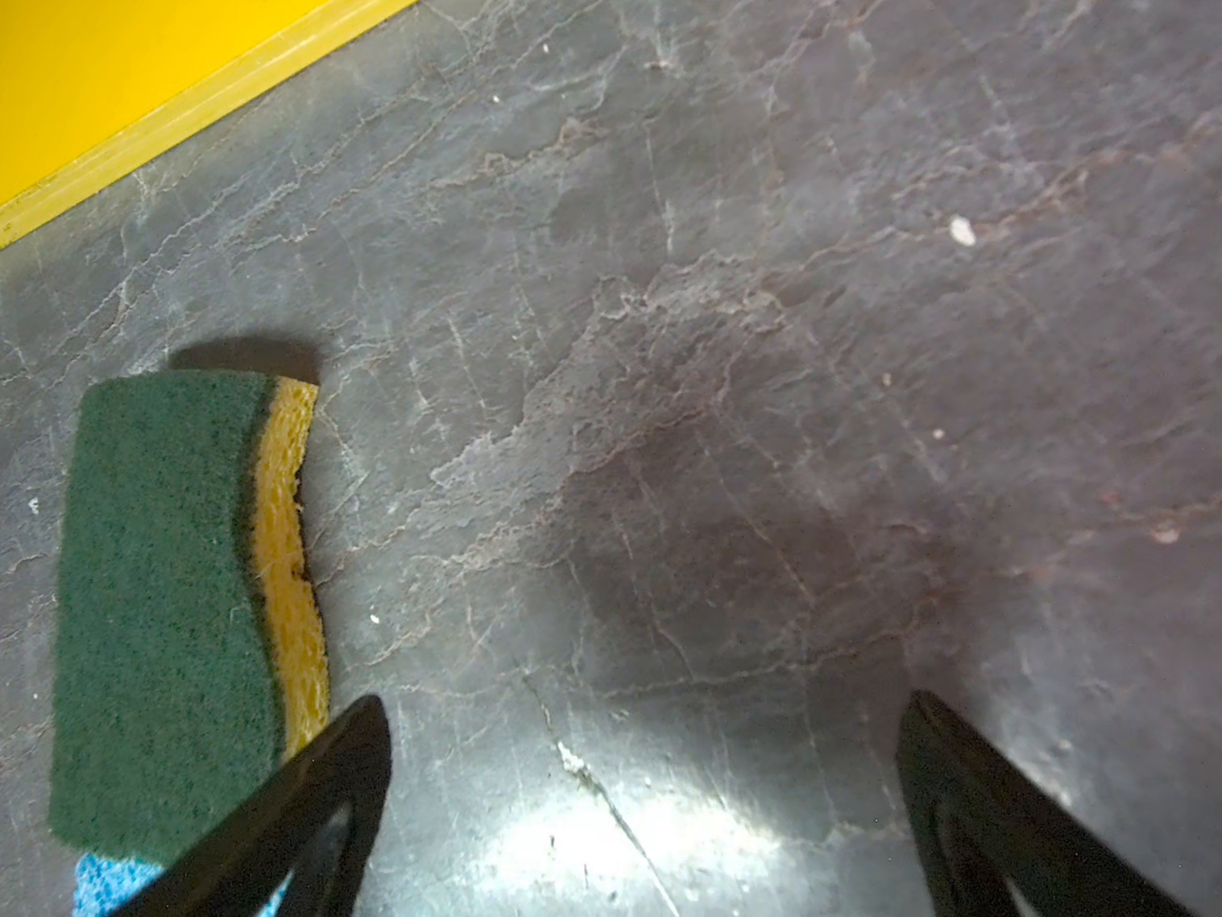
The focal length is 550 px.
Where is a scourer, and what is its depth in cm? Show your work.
Pixel: (192, 677)
Endpoints: (58, 611), (320, 622)
Apparent span = √((320 − 58)² + (622 − 611)²) = 262 px
Real span ≈ 6.7 cm
Depth = focal length × real span ÷ apparent span = 550 × 6.7 ÷ 262 = 14.1 cm
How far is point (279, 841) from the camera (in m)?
0.068
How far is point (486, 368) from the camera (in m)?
0.143
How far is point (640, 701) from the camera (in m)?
0.123
